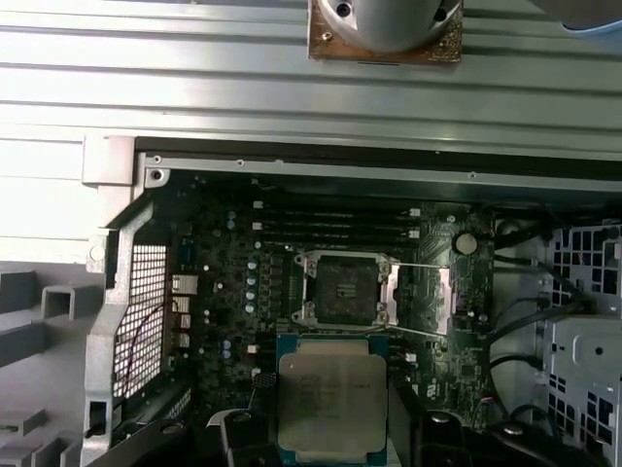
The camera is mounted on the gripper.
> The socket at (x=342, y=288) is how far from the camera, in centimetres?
Approx. 37.2 centimetres
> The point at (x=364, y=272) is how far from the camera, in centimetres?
Approx. 37.2 centimetres
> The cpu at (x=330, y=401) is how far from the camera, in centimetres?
Approx. 15.0 centimetres
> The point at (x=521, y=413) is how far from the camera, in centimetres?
Approx. 37.9 centimetres
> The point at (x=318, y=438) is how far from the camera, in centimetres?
Approx. 15.0 centimetres
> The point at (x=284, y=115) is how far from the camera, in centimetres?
Approx. 40.2 centimetres
